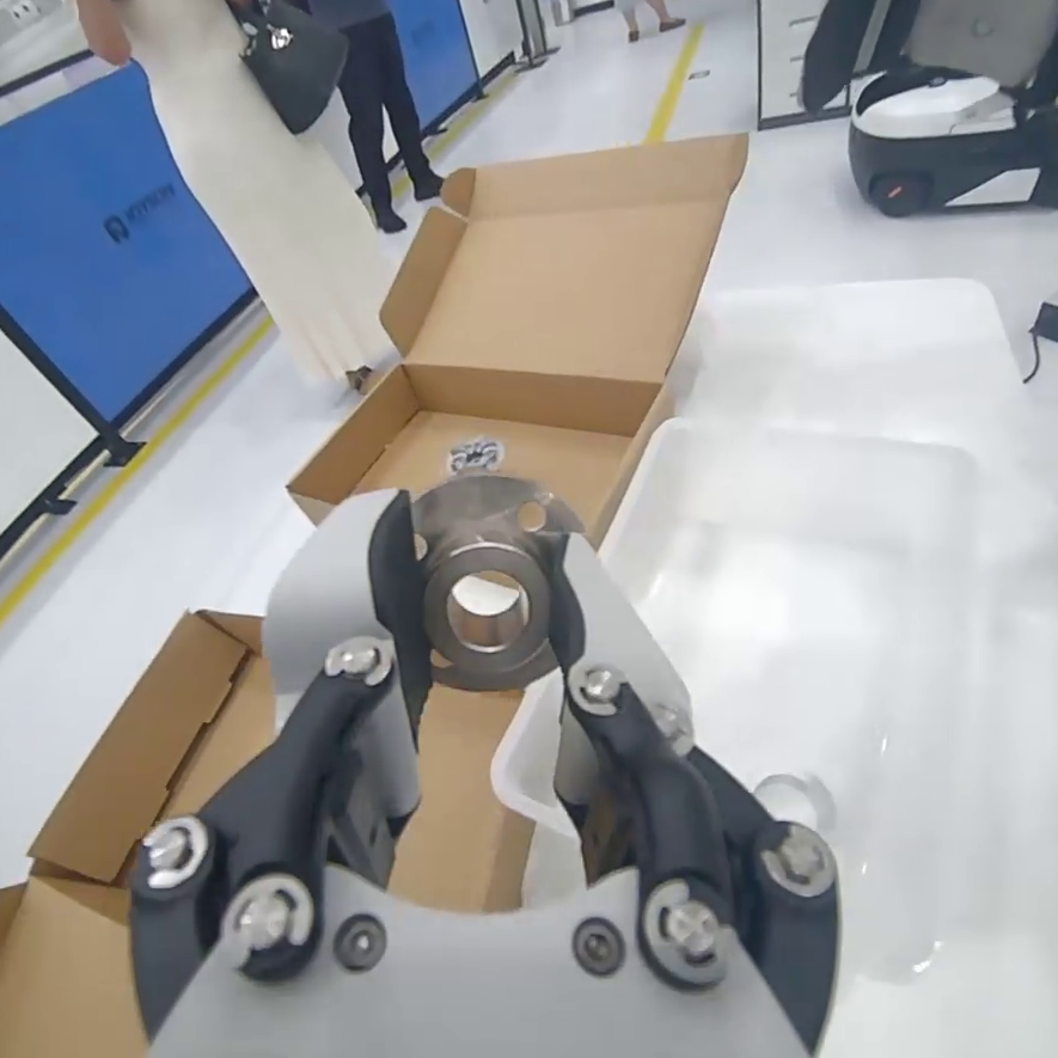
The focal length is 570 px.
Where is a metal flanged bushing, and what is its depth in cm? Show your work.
Pixel: (485, 529)
Edges: (492, 475), (515, 688)
Size in the image = √((515 - 492)² + (688 - 475)²) = 214 px
True size ≈ 5.2 cm
Depth = focal length × true size / size in the image = 570 × 5.2 / 214 = 13.9 cm
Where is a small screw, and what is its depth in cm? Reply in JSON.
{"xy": [597, 940], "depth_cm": 6.2}
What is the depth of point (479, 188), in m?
0.672
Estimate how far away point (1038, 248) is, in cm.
123.5
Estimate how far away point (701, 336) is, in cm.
60.5
